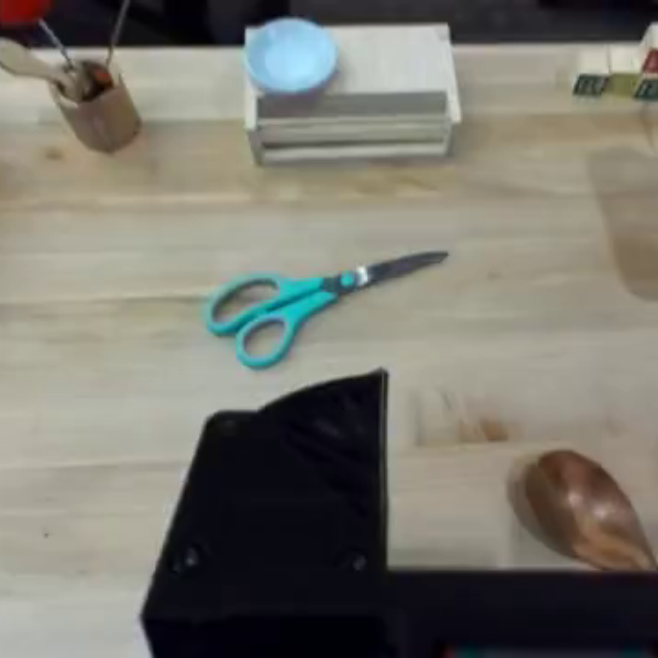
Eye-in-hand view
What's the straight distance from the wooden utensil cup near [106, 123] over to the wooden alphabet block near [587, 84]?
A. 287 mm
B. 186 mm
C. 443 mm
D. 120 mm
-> C.
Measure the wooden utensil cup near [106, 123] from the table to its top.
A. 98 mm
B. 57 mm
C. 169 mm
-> B.
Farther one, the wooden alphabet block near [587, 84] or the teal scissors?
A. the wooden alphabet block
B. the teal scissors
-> A.
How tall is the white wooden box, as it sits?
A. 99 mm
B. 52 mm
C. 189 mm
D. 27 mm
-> B.
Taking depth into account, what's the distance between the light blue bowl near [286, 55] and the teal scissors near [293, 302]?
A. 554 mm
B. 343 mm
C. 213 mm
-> C.
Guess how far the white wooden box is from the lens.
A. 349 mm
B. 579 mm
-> B.
